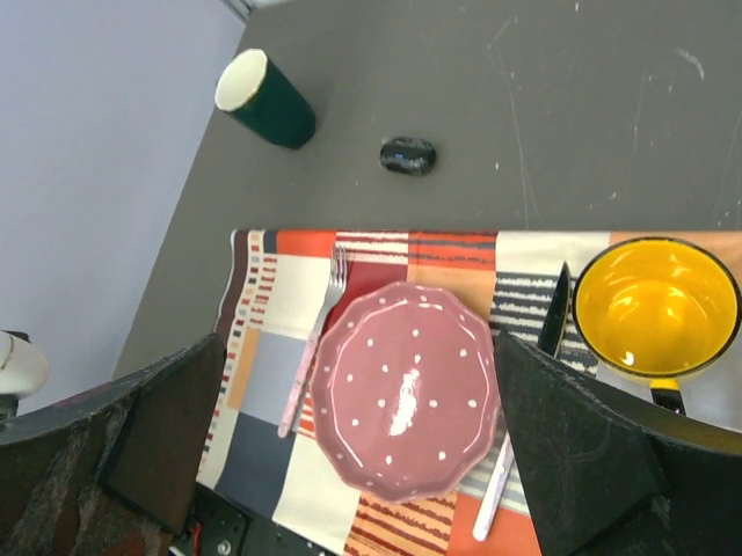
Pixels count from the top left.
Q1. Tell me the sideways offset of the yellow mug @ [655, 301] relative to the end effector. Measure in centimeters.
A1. 21.7 centimeters to the right

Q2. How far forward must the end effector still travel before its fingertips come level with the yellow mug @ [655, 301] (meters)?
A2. 0.124 meters

